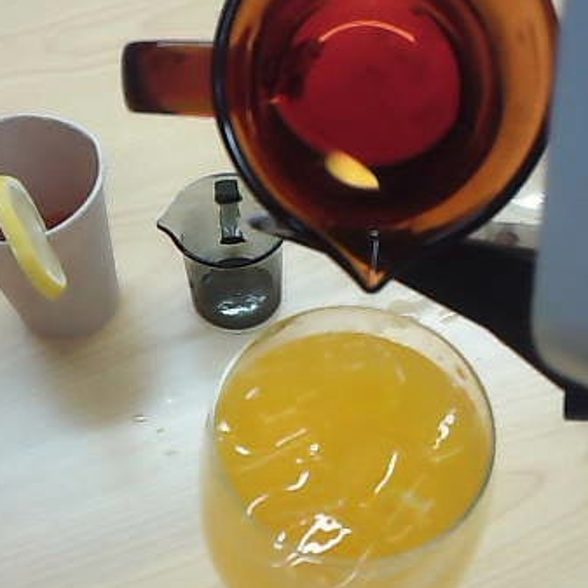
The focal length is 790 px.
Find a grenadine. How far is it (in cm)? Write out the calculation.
Location: (367, 72)
Edge pixels: (294, 46), (460, 104)
Span in pixels = √((460 - 294)² + (104 - 46)²) = 176 px
Physical span ≈ 3.4 cm
Distance from the camera = focal length · physical span / span in pixels = 790 · 3.4 / 176 = 15.3 cm
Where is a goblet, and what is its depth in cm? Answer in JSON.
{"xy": [348, 478], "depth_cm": 16.8}
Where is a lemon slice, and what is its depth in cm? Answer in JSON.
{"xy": [21, 234], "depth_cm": 30.5}
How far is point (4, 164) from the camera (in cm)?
37.8
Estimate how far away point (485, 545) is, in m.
0.37
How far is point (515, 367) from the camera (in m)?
0.41
